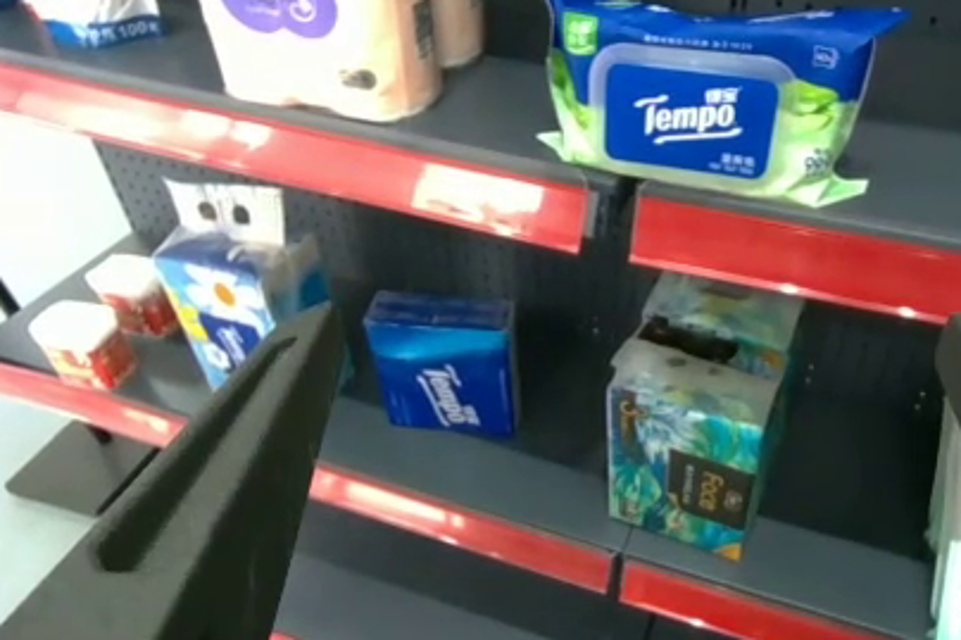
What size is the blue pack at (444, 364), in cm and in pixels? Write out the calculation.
Physical span ≈ 14.4 cm
Edges: (376, 360), (514, 369)
Apparent span = √((514 - 376)² + (369 - 360)²) = 138 px
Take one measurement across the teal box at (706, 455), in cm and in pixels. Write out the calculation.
Physical span ≈ 13.7 cm
Edges: (607, 425), (764, 473)
Apparent span = √((764 - 607)² + (473 - 425)²) = 164 px
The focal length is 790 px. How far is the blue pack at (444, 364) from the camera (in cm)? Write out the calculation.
Distance = focal length · physical span / apparent span = 790 · 14.4 / 138 = 82.4 cm
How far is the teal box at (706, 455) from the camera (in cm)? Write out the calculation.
Distance = focal length · physical span / apparent span = 790 · 13.7 / 164 = 66.0 cm
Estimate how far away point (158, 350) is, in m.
1.024
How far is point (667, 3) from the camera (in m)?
0.688
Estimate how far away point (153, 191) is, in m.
1.109
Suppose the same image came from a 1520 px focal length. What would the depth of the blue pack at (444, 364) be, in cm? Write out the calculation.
Distance = focal length · physical span / apparent span = 1520 · 14.4 / 138 = 158.6 cm
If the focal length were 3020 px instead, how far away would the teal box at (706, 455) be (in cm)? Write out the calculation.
Distance = focal length · physical span / apparent span = 3020 · 13.7 / 164 = 252.3 cm
